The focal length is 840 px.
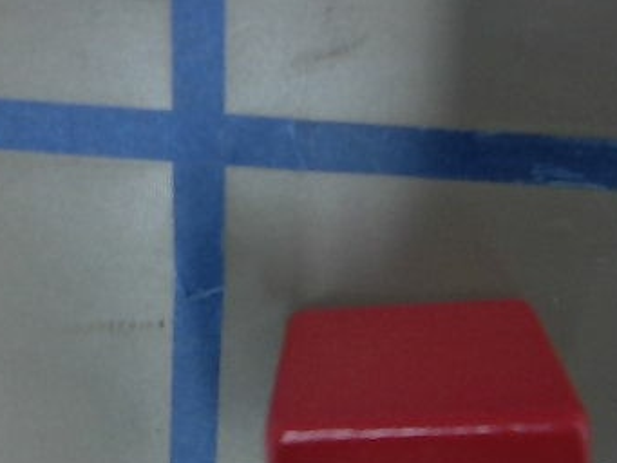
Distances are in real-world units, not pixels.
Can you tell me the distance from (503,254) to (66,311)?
0.090 m

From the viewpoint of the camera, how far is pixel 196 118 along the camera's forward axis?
0.161 metres

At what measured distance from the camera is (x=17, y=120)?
163mm

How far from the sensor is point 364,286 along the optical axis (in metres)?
0.169

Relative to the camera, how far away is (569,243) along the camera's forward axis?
0.537 feet

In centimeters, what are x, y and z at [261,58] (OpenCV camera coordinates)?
(-0.9, -3.2, 15.7)

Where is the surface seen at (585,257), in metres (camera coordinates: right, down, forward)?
(0.055, 0.005, 0.164)

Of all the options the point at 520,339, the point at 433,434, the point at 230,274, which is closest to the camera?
the point at 433,434

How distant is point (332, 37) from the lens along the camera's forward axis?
15.5 centimetres

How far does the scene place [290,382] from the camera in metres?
0.142

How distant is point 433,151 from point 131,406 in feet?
0.273

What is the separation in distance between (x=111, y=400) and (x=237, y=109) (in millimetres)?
68

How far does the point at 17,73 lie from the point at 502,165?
0.094 m

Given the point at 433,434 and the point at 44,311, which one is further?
the point at 44,311

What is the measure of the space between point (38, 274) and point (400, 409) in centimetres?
8.3

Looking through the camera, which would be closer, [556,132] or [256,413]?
[556,132]

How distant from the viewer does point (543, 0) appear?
150mm

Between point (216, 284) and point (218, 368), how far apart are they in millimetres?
19

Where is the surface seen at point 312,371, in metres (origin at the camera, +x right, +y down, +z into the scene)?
(0.001, 0.024, 0.145)

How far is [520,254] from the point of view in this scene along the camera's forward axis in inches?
6.50

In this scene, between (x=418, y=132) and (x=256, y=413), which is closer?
(x=418, y=132)

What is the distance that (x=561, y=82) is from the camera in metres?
0.155

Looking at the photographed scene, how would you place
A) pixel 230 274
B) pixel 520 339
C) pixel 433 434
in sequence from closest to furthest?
pixel 433 434
pixel 520 339
pixel 230 274
